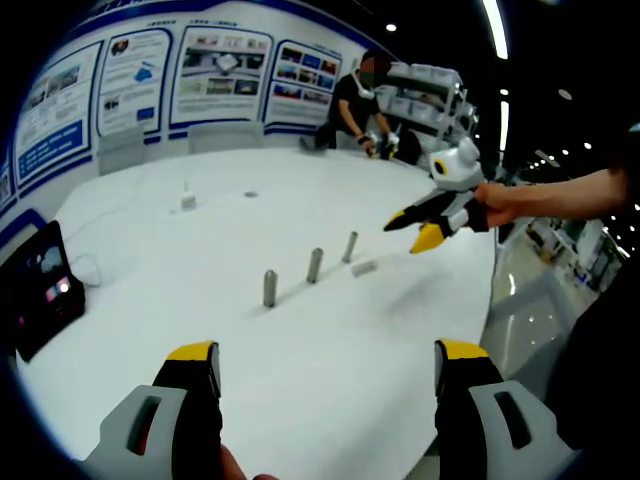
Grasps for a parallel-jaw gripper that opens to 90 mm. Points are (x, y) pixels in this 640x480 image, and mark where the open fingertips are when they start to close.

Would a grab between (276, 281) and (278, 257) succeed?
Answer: No

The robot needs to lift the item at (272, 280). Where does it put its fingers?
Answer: [[246, 292], [292, 287]]

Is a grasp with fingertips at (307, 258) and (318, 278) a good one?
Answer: Yes

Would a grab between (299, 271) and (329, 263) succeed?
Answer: Yes

